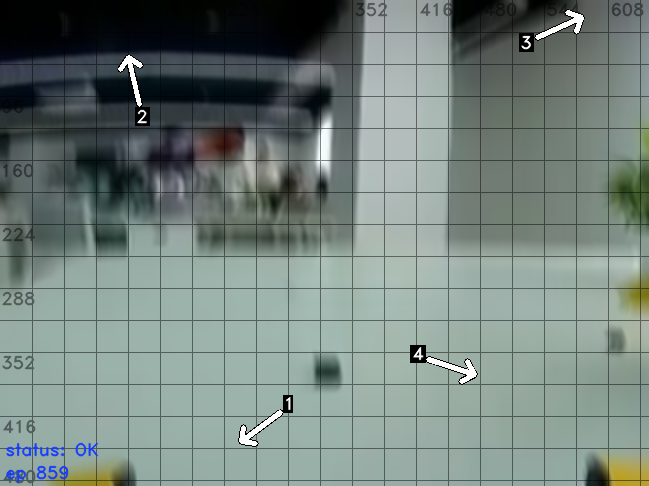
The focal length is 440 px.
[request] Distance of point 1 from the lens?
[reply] 0.22m
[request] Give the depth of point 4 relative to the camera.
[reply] 0.32m
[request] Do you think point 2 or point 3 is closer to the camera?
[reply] Point 3
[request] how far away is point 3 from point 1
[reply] 3.32m
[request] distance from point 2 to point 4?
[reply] 5.12m
